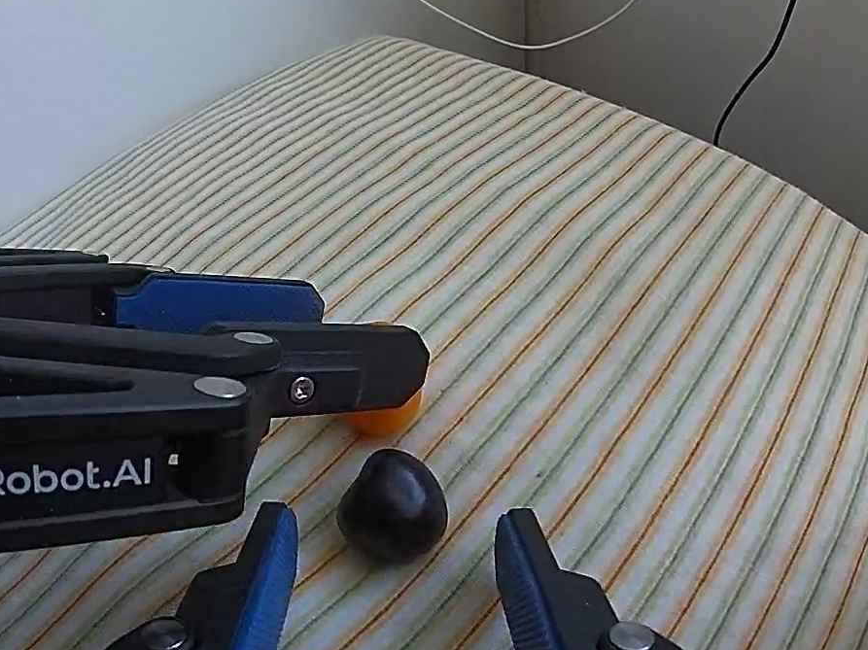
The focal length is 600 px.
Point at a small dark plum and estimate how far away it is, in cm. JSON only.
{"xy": [392, 503], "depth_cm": 13.0}
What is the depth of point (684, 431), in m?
0.145
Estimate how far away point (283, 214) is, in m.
0.224
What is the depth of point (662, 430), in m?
0.146
